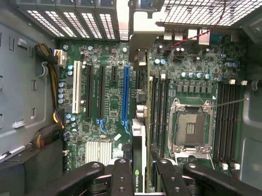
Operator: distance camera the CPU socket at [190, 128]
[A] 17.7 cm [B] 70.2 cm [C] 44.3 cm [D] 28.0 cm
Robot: D
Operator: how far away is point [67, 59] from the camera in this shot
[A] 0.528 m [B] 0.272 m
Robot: B
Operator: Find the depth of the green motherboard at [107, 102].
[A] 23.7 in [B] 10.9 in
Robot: B
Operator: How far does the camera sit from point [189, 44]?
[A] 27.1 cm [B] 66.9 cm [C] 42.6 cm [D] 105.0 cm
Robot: A
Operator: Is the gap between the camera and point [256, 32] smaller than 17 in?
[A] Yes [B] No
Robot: A
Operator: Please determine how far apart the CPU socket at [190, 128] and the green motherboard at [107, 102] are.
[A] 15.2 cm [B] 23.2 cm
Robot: A
